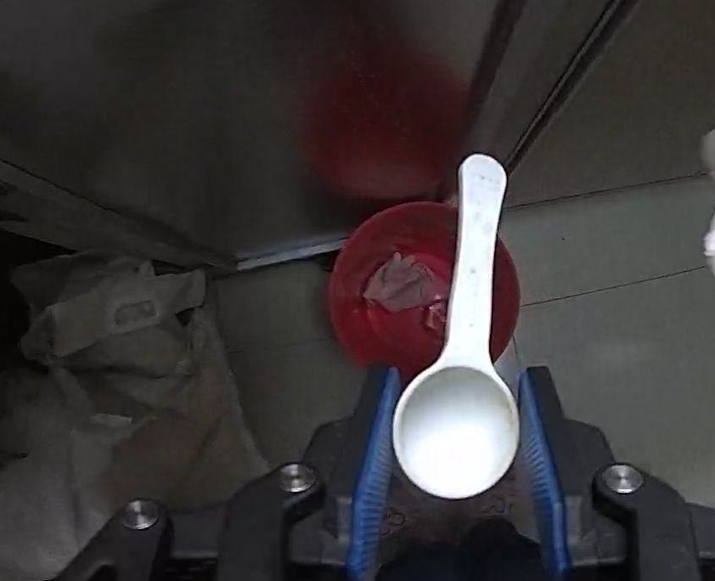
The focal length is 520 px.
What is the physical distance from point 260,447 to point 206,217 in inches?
17.47

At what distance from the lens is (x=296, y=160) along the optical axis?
429 millimetres

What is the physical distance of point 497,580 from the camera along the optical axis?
2.047 feet

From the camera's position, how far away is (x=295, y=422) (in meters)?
0.834

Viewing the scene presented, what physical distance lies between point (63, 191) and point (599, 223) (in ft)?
2.620

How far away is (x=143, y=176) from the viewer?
0.387 meters

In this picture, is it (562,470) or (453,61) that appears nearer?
(562,470)

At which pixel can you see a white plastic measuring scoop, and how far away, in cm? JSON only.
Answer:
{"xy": [458, 397], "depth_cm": 12.4}

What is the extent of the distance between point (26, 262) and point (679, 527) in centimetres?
62.4

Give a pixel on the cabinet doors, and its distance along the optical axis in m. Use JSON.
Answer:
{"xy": [192, 81], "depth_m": 0.259}

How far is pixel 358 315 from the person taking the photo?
745 millimetres

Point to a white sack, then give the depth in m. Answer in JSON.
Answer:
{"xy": [107, 379], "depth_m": 0.628}

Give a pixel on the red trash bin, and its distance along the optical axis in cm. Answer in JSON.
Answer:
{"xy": [380, 293], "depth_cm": 78.0}

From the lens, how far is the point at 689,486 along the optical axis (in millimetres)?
776

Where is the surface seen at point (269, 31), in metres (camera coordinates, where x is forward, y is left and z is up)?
(0.225, 0.046, 0.121)

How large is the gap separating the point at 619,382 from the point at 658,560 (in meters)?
0.859

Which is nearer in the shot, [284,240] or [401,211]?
[401,211]

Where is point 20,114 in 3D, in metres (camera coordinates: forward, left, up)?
(0.235, 0.194, 0.090)

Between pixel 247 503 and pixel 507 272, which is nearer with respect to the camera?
pixel 247 503

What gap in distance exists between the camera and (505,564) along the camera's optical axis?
2.156ft

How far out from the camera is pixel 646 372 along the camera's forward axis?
0.798 m
